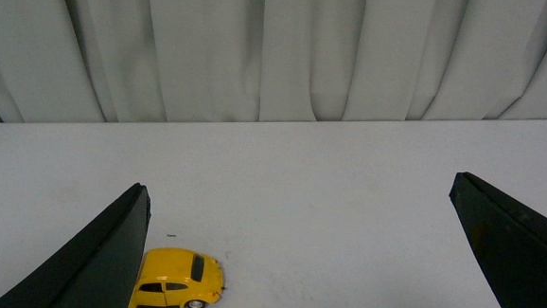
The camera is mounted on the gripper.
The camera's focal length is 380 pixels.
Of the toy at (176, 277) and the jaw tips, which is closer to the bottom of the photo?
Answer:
The toy at (176, 277)
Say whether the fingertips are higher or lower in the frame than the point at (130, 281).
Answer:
Higher
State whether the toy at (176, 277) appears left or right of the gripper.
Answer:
Left!
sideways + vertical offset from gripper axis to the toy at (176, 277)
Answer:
7.6 cm left; 22.5 cm down
